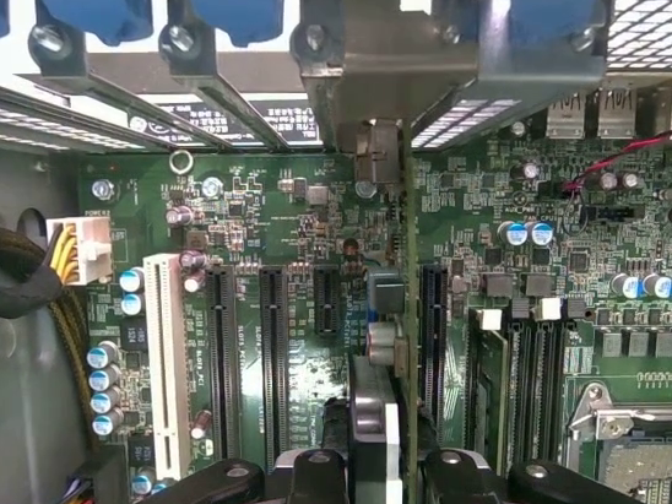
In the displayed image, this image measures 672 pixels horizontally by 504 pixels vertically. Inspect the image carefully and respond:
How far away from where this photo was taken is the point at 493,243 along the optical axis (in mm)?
186

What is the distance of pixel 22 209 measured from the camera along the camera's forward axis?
165 millimetres

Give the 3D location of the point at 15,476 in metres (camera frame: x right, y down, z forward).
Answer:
(-0.107, 0.075, 0.159)

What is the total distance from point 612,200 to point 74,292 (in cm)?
20.9

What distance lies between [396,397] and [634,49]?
112 mm

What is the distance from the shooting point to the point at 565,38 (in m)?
0.073

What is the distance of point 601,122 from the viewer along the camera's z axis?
0.165 meters

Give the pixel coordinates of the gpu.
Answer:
[385, 335]

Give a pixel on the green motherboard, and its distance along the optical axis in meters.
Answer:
[567, 274], 0.186 meters

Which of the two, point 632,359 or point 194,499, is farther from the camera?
point 632,359

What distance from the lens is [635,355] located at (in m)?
0.183

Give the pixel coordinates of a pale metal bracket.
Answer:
(377, 88)

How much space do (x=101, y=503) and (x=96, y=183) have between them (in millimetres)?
119

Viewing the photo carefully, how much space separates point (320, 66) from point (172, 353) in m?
0.135

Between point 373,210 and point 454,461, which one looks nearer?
point 454,461

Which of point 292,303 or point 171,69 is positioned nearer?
point 171,69

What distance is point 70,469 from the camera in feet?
0.609

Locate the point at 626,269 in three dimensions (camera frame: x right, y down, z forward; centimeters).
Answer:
(11.4, 0.7, 18.6)

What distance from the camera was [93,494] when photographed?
0.175 metres

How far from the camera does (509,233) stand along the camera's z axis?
0.582ft
